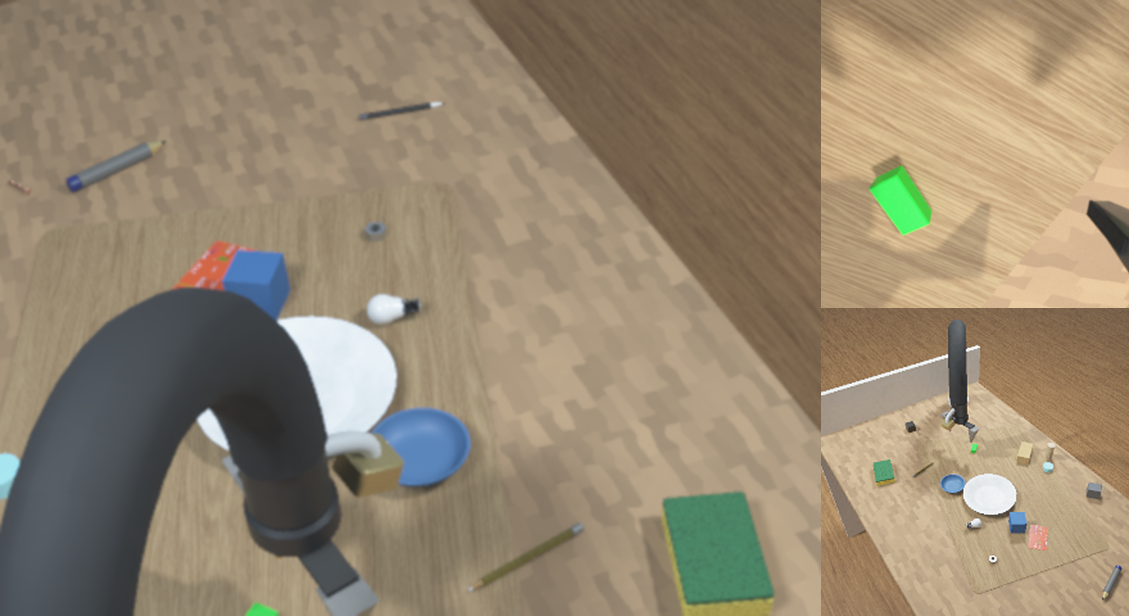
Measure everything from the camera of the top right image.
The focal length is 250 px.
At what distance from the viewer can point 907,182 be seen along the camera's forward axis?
0.517 feet

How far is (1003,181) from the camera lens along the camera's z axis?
6.64 inches

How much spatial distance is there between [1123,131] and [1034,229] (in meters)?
0.09

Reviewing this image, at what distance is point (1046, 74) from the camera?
14.4 centimetres

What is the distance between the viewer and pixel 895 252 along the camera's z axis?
188 mm

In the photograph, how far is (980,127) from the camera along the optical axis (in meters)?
0.15

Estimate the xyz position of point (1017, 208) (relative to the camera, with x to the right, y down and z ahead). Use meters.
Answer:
(0.029, 0.037, 0.177)

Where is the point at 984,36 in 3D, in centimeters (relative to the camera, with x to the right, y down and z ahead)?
(0.5, -6.3, 13.4)

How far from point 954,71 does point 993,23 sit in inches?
1.25

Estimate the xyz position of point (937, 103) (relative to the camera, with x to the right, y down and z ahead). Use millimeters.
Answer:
(-22, -30, 147)

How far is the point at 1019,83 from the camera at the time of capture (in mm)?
145

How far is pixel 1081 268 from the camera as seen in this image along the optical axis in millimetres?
203

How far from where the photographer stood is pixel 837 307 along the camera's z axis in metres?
0.21

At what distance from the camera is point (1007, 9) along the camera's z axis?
0.13 metres

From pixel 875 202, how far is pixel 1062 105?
136mm
